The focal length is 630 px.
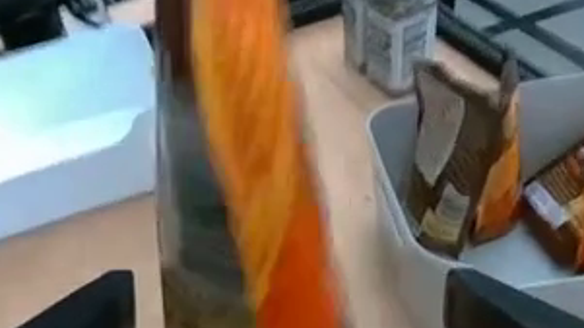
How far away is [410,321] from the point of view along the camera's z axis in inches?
14.70

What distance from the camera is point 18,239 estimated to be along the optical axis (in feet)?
1.488

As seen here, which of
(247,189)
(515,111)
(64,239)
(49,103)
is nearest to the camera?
(247,189)

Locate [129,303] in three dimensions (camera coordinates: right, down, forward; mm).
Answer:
(-26, 22, 96)

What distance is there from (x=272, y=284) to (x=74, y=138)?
50.7cm

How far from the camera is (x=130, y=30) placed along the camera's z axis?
52.4 centimetres

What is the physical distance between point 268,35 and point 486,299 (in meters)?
0.050

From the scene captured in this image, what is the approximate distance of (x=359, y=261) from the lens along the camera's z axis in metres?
0.415

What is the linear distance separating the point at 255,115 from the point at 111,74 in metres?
0.500

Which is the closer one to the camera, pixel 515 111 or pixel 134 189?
pixel 515 111

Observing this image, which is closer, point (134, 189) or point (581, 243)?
point (581, 243)

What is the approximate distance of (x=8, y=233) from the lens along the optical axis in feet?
1.478

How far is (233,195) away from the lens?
0.075 meters

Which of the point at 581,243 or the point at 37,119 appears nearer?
the point at 581,243

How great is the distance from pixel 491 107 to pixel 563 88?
0.335ft

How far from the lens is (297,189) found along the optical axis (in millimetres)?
77

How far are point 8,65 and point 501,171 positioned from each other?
39.8 centimetres

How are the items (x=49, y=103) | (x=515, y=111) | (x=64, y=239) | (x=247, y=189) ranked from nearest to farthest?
(x=247, y=189) < (x=515, y=111) < (x=64, y=239) < (x=49, y=103)

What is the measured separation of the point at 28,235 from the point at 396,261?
0.273m

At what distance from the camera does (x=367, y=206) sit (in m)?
0.452

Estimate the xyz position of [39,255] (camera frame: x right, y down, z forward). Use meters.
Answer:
(-0.185, 0.067, 0.440)

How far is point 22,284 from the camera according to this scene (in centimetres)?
41.9

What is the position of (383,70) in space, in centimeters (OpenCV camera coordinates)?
(7.6, -7.9, 54.7)
